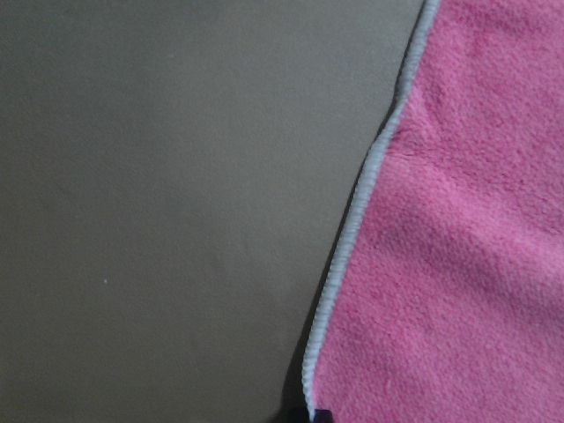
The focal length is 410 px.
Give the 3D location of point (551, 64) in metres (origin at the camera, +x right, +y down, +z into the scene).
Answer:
(0.117, -0.065, 0.178)

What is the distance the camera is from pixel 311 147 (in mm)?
163

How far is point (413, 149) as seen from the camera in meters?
0.167

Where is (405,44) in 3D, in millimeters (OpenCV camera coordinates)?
(52, -71, 172)

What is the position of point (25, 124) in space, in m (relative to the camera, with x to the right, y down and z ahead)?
(-0.093, -0.032, 0.148)

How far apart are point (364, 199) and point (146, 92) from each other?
0.305 feet

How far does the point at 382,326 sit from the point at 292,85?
0.332 feet

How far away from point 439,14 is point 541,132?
0.066m

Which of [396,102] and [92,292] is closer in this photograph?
[92,292]

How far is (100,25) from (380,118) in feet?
0.375

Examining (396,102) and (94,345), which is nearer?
(94,345)

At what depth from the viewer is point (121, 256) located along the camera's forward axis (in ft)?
0.493

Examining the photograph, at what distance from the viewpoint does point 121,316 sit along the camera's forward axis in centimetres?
14.9

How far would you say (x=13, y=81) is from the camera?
0.149m

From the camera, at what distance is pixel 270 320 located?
0.156 m

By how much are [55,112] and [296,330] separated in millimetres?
121

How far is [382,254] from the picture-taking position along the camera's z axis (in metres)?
0.162

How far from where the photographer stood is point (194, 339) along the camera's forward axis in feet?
0.499

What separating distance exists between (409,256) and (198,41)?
118 mm

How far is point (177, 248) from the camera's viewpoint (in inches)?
6.04
